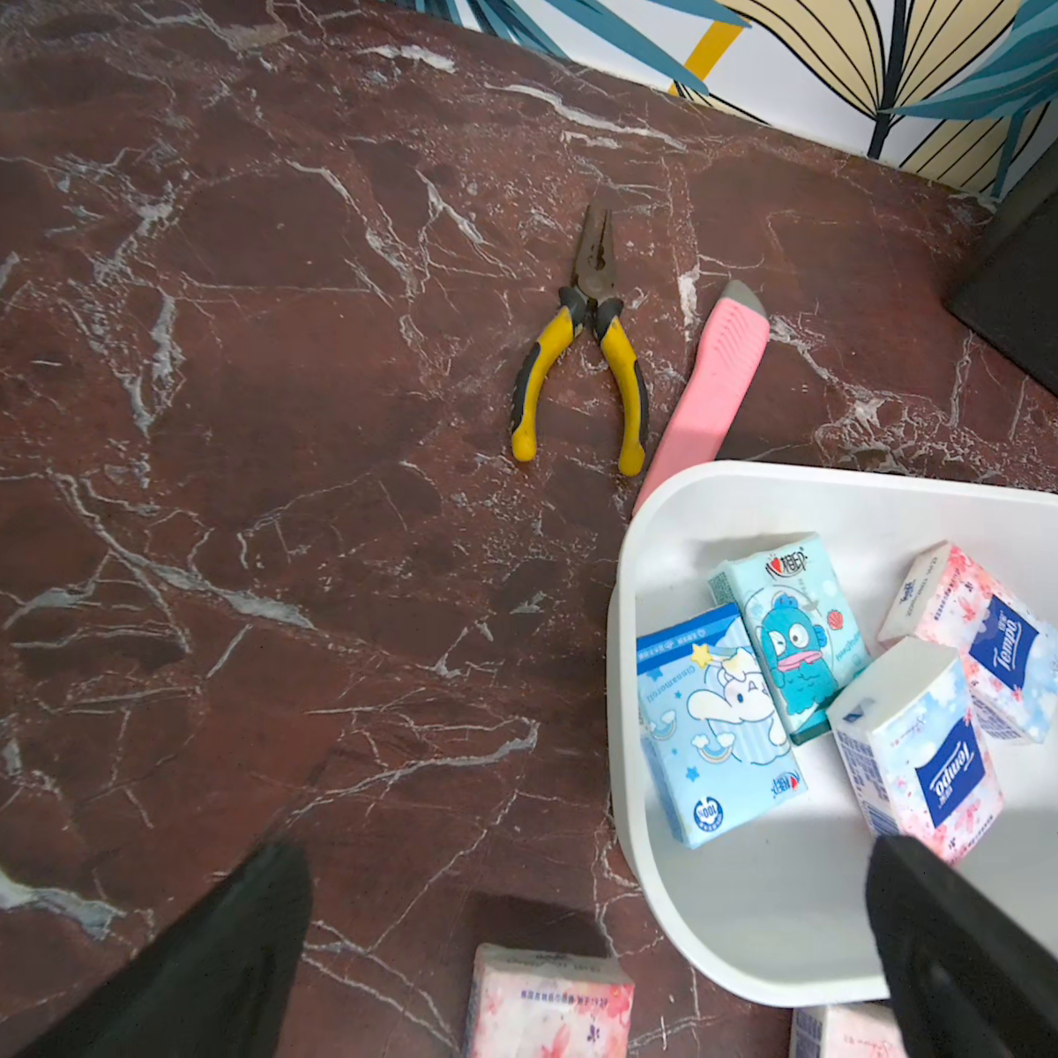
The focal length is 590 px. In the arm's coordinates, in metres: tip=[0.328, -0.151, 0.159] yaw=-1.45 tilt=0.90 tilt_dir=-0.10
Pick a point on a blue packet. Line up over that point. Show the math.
Blue packet: pixel (715, 736)
Spot straight below the gripper: (485, 825)
Offset right in the picture ≈ 0.081 m
Offset up in the picture ≈ 0.028 m
Picture right, in the arm's axes = (cos(yaw), sin(yaw)) = (cos(-1.45), sin(-1.45)) = (0.121, -0.993)
Picture up, in the arm's axes = (-sin(yaw), cos(yaw)) = (0.993, 0.121)
Move = offset right · picture right + offset up · picture up = 0.081 · (0.121, -0.993) + 0.028 · (0.993, 0.121) = (0.038, -0.077) m
Target = tip + move = (0.328, -0.151) + (0.038, -0.077) = (0.366, -0.228) m
Length of the move = √(0.038² + (-0.077)²) = 0.086 m
Lined up before moving (within 0.02 m)? 0.086 ≥ 0.02, so no
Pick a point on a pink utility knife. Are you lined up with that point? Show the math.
Pink utility knife: pixel (739, 328)
Spot straight below the gripper: (485, 825)
Offset right in the picture ≈ 0.119 m
Offset up in the picture ≈ 0.228 m
Picture right, in the arm's axes = (cos(yaw), sin(yaw)) = (cos(-1.45), sin(-1.45)) = (0.121, -0.993)
Picture up, in the arm's axes = (-sin(yaw), cos(yaw)) = (0.993, 0.121)
Move = offset right · picture right + offset up · picture up = 0.119 · (0.121, -0.993) + 0.228 · (0.993, 0.121) = (0.241, -0.091) m
Target = tip + move = (0.328, -0.151) + (0.241, -0.091) = (0.569, -0.242) m
Length of the move = √(0.241² + (-0.091)²) = 0.258 m
Lined up (within 0.02 m)? 0.258 ≥ 0.02, so no
